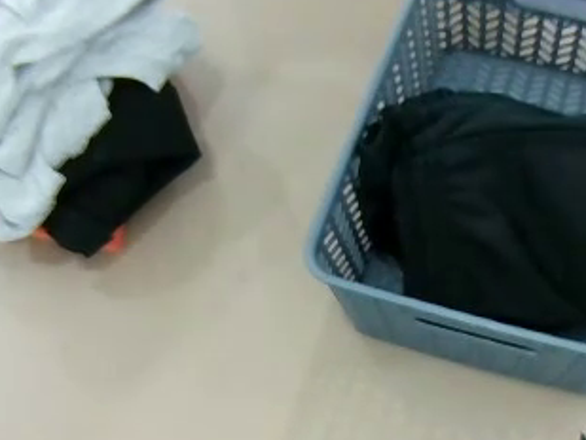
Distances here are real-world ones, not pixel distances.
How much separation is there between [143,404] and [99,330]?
0.08m

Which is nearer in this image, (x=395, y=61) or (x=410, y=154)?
(x=410, y=154)

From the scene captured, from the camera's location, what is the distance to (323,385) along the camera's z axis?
0.50m

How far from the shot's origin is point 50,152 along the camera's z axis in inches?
20.55

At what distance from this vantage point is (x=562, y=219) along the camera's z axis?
0.40 metres

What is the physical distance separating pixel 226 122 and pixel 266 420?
0.889 ft

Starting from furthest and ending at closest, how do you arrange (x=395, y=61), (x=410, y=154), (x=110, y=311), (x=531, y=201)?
(x=110, y=311) > (x=395, y=61) > (x=410, y=154) > (x=531, y=201)

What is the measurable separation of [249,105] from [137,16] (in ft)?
0.46

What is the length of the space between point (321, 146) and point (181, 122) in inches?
4.79

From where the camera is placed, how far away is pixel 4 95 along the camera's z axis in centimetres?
51.7

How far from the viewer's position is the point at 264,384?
0.51m

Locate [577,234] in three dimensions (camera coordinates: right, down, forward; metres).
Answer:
(0.174, 0.007, 0.400)

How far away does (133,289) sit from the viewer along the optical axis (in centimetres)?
56.8

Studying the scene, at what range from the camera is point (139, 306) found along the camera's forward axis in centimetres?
55.9

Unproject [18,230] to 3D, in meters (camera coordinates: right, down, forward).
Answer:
(-0.221, 0.004, 0.525)

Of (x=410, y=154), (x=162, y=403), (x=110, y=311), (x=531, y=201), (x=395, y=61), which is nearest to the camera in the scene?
(x=531, y=201)

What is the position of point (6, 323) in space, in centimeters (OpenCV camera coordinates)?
(-26.0, 8.6, 58.1)

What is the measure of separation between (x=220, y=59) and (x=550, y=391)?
429 mm

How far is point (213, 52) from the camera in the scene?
66.9 cm

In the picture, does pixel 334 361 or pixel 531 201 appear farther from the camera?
pixel 334 361

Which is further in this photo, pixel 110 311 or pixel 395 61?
pixel 110 311

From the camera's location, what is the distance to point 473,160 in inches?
16.40

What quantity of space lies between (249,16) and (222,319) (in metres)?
0.32
